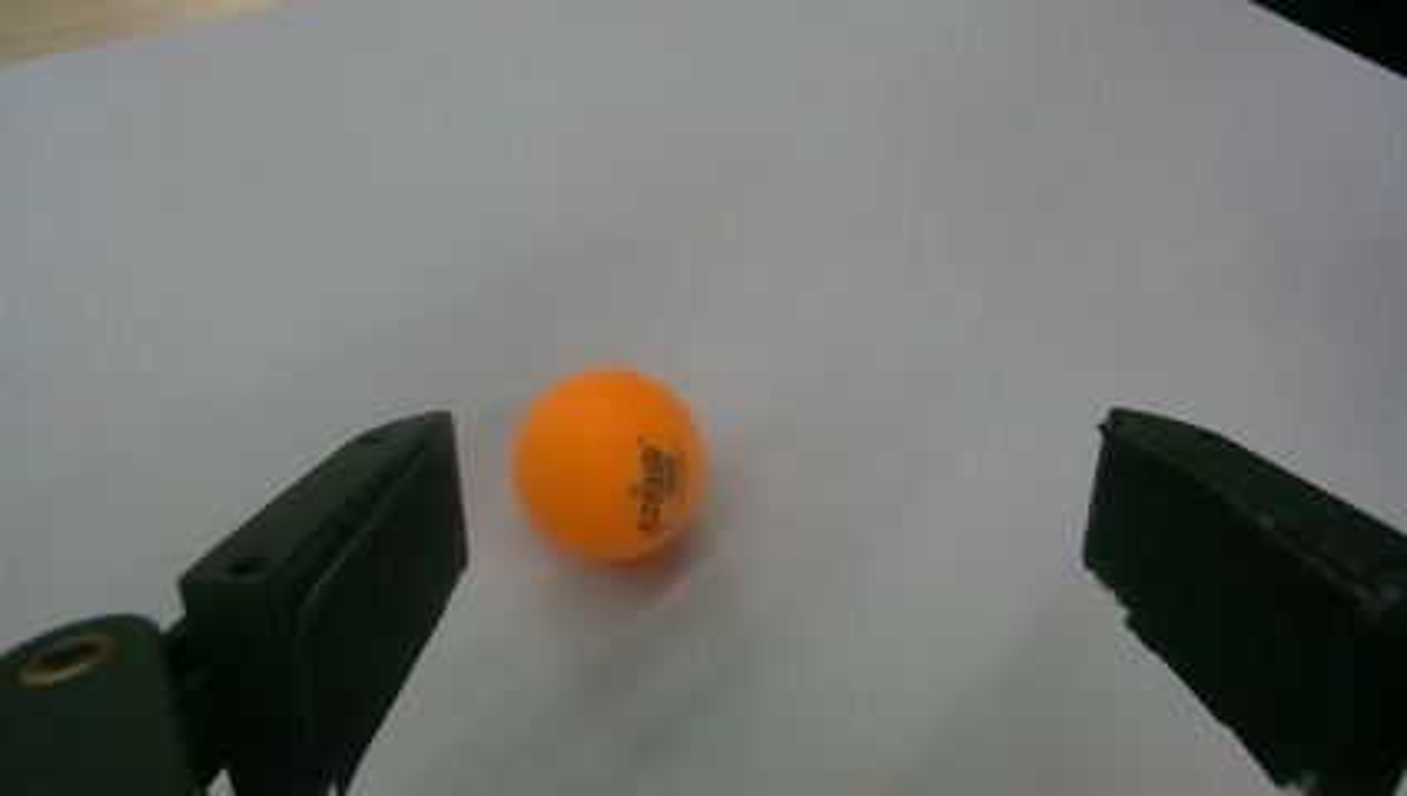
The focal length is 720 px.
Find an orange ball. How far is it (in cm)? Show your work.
Location: (608, 456)
Endpoints: (516, 464), (705, 464)
Size in the image = 705 - 516 = 189 px
Physical size ~ 3.7 cm
Distance from the camera = focal length * physical size / size in the image = 720 * 3.7 / 189 = 14.1 cm
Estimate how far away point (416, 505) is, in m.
0.082
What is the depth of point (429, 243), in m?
0.208
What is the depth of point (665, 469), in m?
0.139
